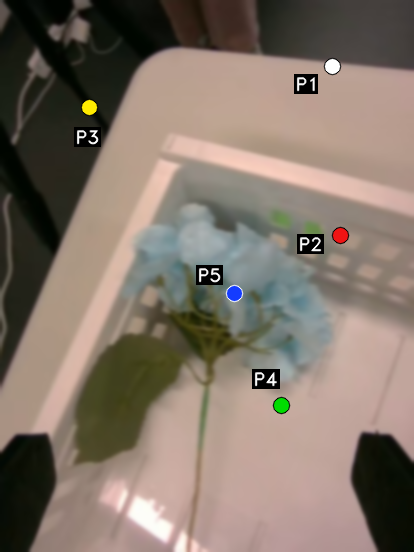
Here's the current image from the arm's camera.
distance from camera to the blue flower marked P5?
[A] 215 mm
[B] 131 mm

[A]

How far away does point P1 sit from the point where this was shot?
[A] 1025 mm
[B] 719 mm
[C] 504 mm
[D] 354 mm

[D]

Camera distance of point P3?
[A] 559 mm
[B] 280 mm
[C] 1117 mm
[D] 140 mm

[C]

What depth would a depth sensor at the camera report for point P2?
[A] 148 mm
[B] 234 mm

[B]

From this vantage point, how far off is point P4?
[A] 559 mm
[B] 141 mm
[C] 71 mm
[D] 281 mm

[D]

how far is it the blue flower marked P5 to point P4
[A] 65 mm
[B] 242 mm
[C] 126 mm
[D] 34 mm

[C]

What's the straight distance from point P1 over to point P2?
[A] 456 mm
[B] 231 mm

[B]

